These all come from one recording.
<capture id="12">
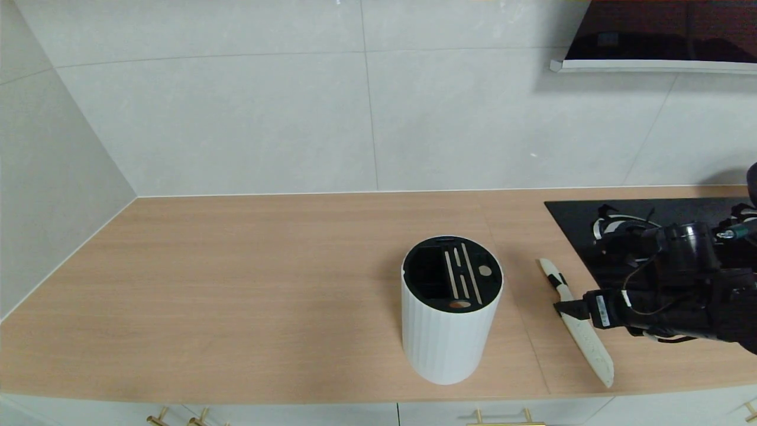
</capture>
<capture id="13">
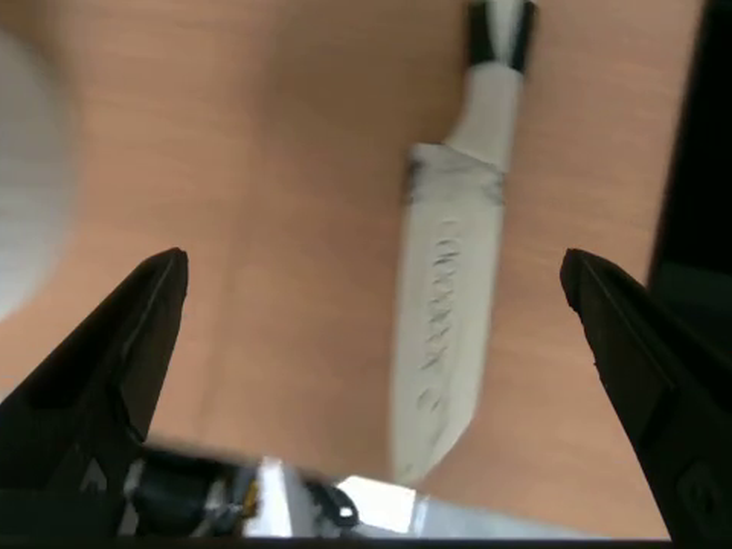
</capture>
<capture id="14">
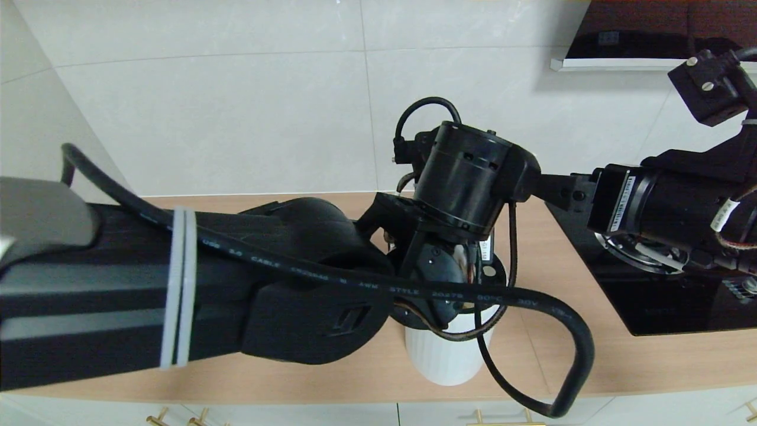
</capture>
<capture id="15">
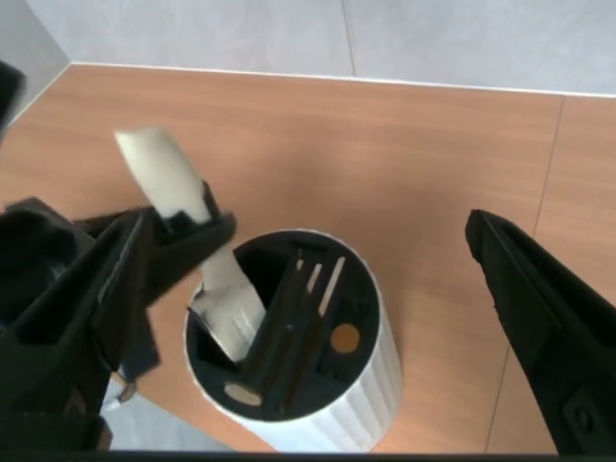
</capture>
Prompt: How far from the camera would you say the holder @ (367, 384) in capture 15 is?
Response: approximately 0.284 m

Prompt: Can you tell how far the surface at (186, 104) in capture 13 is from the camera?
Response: approximately 0.254 m

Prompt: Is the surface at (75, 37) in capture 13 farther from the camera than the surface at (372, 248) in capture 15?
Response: no

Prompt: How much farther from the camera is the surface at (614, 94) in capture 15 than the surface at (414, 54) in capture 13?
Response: 0.368 m

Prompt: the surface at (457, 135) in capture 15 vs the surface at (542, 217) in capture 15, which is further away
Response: the surface at (457, 135) in capture 15

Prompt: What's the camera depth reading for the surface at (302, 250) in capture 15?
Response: approximately 0.322 m

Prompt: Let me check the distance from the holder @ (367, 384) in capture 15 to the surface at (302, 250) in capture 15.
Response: approximately 0.105 m

